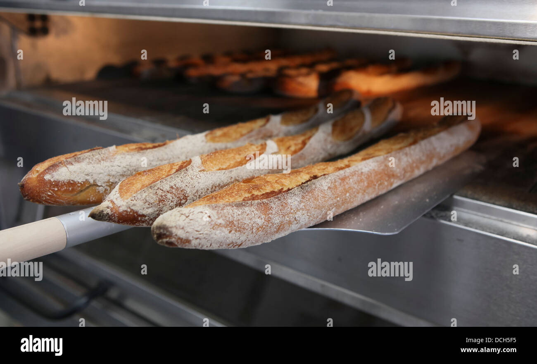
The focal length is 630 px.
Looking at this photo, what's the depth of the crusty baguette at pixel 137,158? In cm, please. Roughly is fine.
About 77 centimetres.
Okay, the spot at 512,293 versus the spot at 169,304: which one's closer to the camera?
The spot at 512,293.
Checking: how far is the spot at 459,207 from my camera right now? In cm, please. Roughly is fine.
About 80 centimetres.
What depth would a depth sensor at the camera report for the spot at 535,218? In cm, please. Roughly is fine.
About 75 centimetres.
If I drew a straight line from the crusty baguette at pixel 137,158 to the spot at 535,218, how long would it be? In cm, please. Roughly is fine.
About 49 centimetres.
